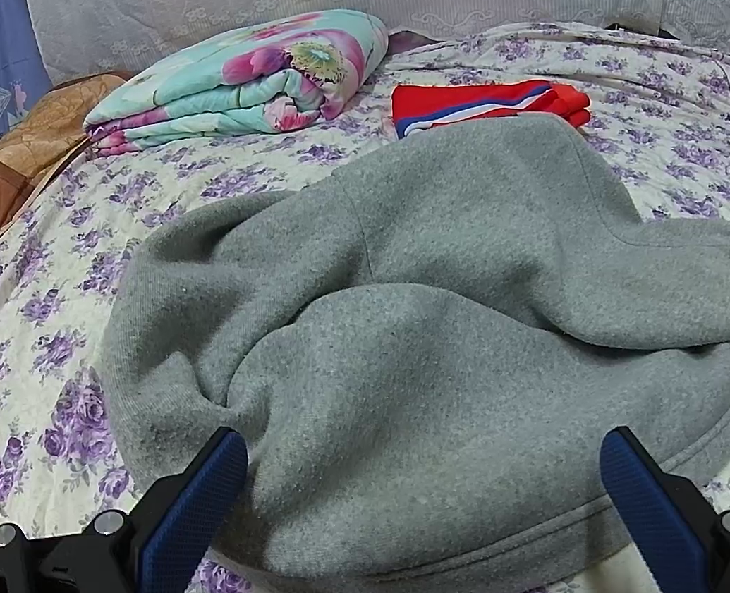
> what depth is the spot at (x=548, y=142) at
(A) 264 millimeters
(B) 159 millimeters
(C) 96 millimeters
(A)
> I want to know how far the spot at (x=232, y=204) is from the spot at (x=548, y=142).
(A) 388 millimeters
(B) 207 millimeters
(C) 1359 millimeters
(D) 726 millimeters
(B)
> Please report the distance between the lens and the spot at (x=232, y=204).
(A) 443 millimeters
(B) 127 millimeters
(C) 237 millimeters
(D) 827 millimeters
(C)
> What's the z-distance of the spot at (x=266, y=38) from the camera?
(A) 410 millimeters
(B) 277 millimeters
(C) 187 millimeters
(D) 607 millimeters
(D)
> What's the range from the camera to the spot at (x=430, y=321)?
(A) 346 millimeters
(B) 193 millimeters
(C) 1105 millimeters
(D) 618 millimeters
(B)
